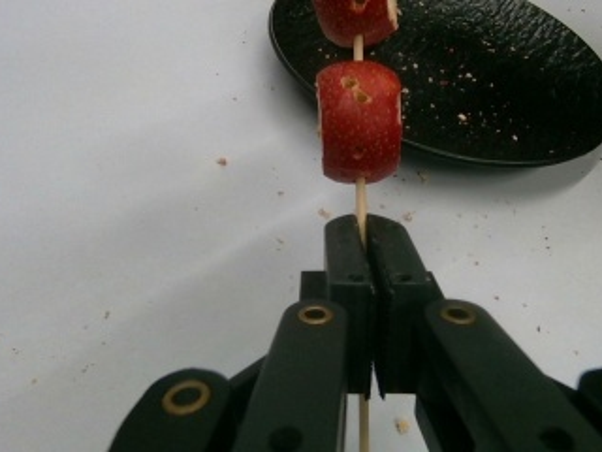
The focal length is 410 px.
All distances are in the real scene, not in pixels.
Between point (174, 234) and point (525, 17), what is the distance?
0.924ft

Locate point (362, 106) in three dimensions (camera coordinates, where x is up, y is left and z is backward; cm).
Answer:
(2.3, -1.2, -7.9)

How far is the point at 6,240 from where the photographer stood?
0.158 m

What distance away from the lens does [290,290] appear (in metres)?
0.156

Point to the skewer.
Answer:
(358, 202)

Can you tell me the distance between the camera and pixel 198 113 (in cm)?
21.1

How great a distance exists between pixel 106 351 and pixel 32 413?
0.082 ft

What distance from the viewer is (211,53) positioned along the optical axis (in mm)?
244

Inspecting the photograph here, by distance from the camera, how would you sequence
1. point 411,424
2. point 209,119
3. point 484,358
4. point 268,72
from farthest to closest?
point 268,72
point 209,119
point 411,424
point 484,358

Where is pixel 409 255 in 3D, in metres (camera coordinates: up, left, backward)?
(-0.006, -0.023, -0.084)

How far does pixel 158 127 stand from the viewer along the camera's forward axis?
0.664 feet

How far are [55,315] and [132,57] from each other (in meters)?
0.155

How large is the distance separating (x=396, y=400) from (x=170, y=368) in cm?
7.4

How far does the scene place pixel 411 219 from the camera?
183 millimetres

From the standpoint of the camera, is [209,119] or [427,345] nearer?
[427,345]

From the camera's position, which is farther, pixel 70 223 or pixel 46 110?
pixel 46 110

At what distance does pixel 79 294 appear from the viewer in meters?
0.148

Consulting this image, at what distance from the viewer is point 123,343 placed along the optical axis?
13.9 cm
